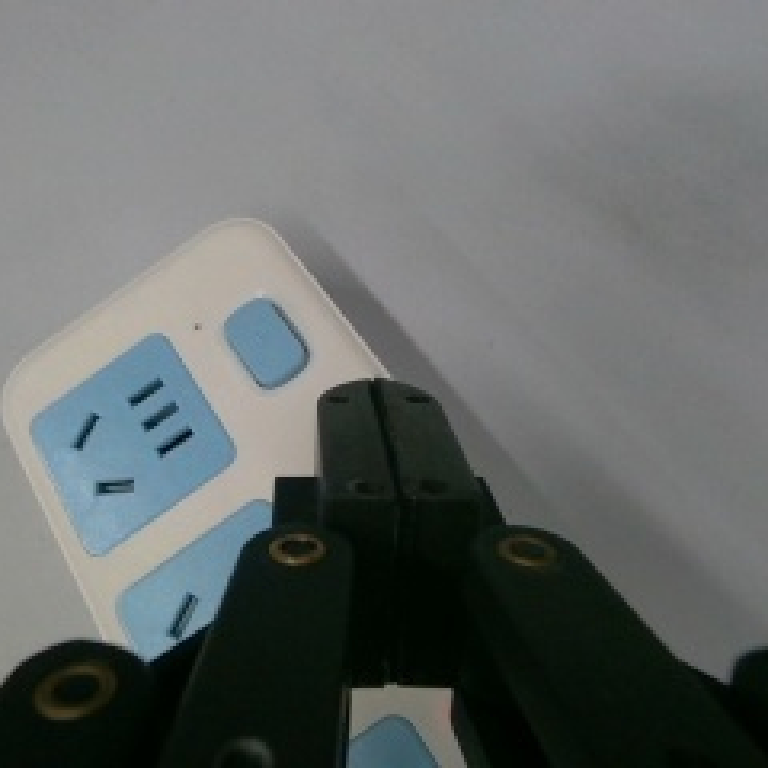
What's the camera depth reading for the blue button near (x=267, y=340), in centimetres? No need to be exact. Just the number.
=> 14
